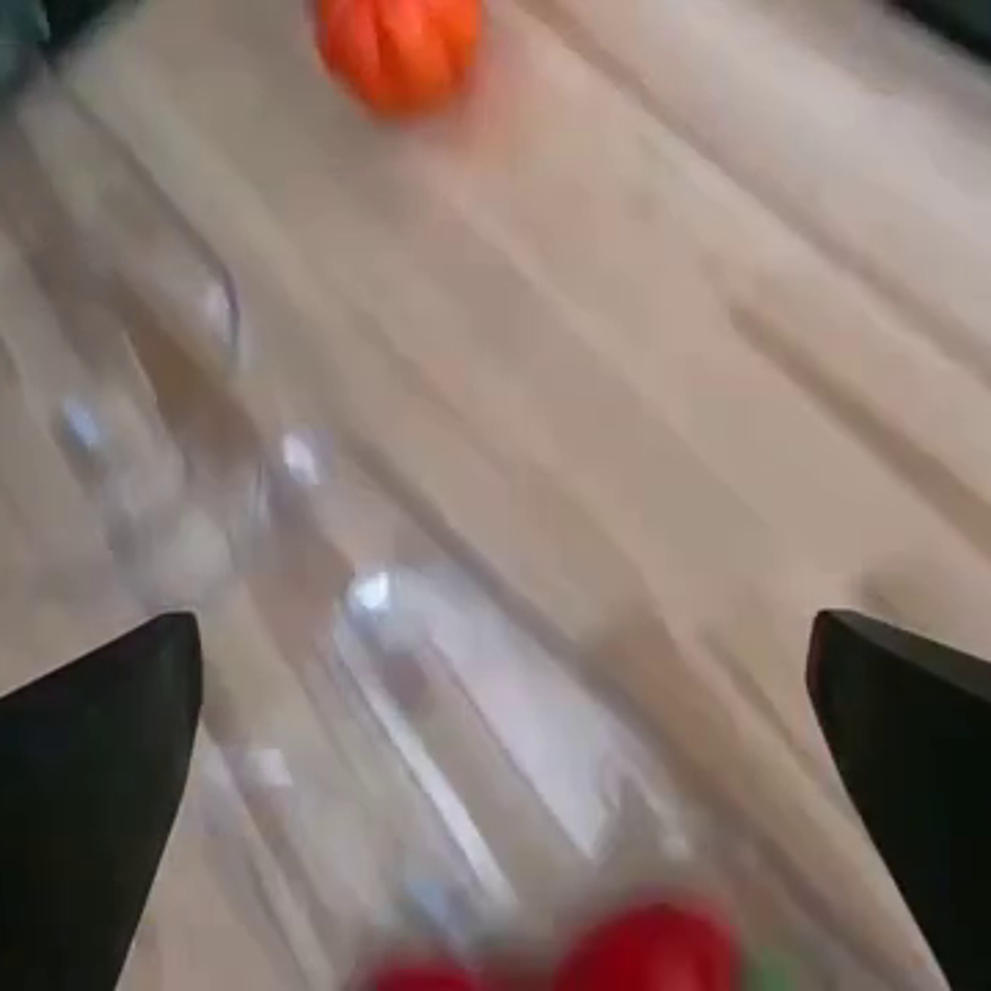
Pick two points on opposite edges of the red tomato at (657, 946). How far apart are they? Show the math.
Real span ≈ 5.0 cm
Opposite edges: (571, 946), (736, 946)
Span in pixels = 736 - 571 = 165 px
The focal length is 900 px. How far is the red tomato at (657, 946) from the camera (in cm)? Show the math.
Depth = focal length · real span / span in pixels = 900 · 5.0 / 165 = 27.3 cm
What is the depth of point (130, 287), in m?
0.460
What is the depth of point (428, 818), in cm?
32.7
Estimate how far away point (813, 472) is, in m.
0.323
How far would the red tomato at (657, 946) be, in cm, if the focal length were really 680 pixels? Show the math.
Depth = focal length · real span / span in pixels = 680 · 5.0 / 165 = 20.6 cm
